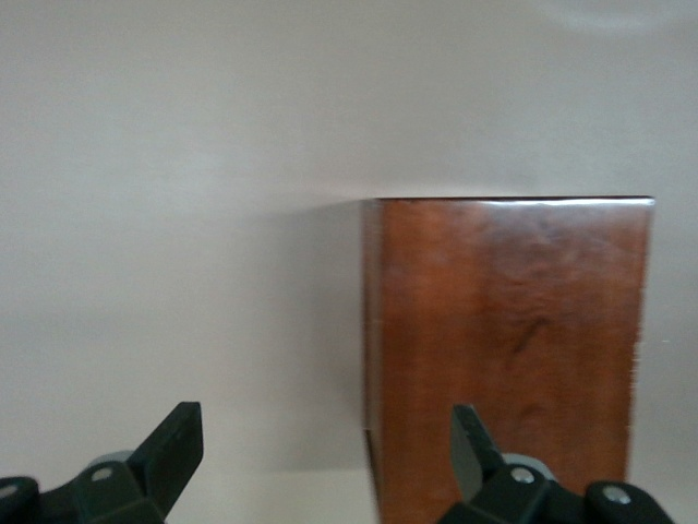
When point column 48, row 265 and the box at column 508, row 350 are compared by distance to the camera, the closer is the box at column 508, row 350.
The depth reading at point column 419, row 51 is 22.5 in.
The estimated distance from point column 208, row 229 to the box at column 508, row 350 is 16.5 in.
